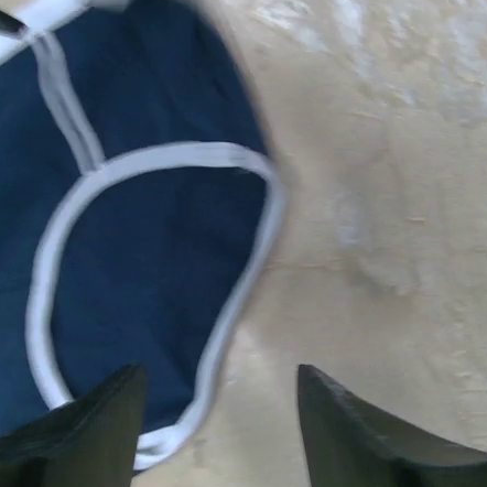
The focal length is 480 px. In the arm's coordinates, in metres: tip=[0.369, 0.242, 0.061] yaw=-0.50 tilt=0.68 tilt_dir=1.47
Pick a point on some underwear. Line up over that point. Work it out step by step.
Underwear: at (15, 219)
Going straight down, the gripper lands at: (255, 320)
Gap right in the picture ≈ -0.111 m
Gap up in the picture ≈ 0.038 m
Picture right, in the arm's axes = (cos(yaw), sin(yaw)) = (cos(-0.50), sin(-0.50)) = (0.878, -0.479)
Picture up, in the arm's axes = (-sin(yaw), cos(yaw)) = (0.479, 0.878)
Move = gap right × picture right + gap up × picture up = -0.111 × (0.878, -0.479) + 0.038 × (0.479, 0.878) = (-0.079, 0.087) m
Target = tip + move = (0.369, 0.242) + (-0.079, 0.087) = (0.290, 0.329) m
Length of the move = √((-0.079)² + 0.087²) = 0.118 m
Already lined up (within 0.02 m)? 0.118 ≥ 0.02, so no
